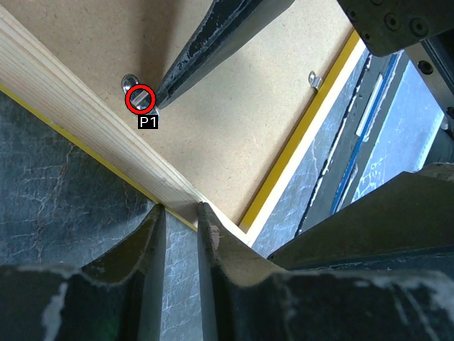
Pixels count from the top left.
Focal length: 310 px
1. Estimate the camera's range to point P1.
11.7 cm
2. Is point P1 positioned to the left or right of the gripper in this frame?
Left
